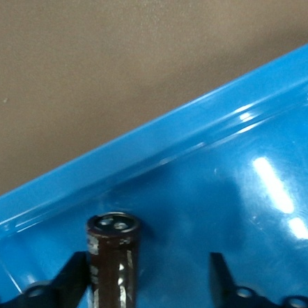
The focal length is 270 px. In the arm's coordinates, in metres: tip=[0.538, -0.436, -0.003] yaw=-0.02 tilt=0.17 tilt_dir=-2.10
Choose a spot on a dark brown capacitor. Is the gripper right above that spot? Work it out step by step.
Dark brown capacitor: at (112, 272)
Going straight down, the gripper lands at: (149, 269)
Offset right in the image ≈ -0.013 m
Offset up in the image ≈ 0.018 m
Image right, in the arm's axes = (cos(yaw), sin(yaw)) = (cos(-0.02), sin(-0.02)) = (1.000, -0.020)
Image up, in the arm's axes = (-sin(yaw), cos(yaw)) = (0.020, 1.000)
Move = offset right × image right + offset up × image up = -0.013 × (1.000, -0.020) + 0.018 × (0.020, 1.000) = (-0.013, 0.018) m
Target = tip + move = (0.538, -0.436) + (-0.013, 0.018) = (0.525, -0.418) m
Distance to move = √((-0.013)² + 0.018²) = 0.022 m
Lined up (within 0.02 m)? 0.022 ≥ 0.02, so no
